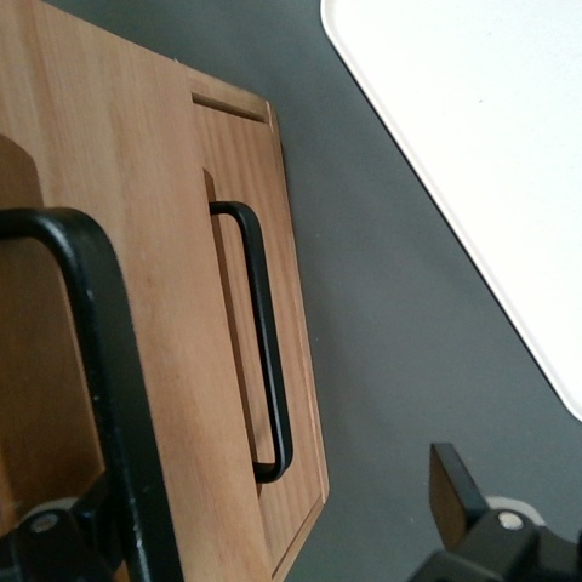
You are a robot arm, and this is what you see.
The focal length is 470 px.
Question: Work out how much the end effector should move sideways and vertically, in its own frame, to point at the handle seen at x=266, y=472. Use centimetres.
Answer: left 2.1, down 7.2

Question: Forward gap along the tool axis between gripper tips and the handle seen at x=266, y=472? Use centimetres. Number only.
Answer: 11.9

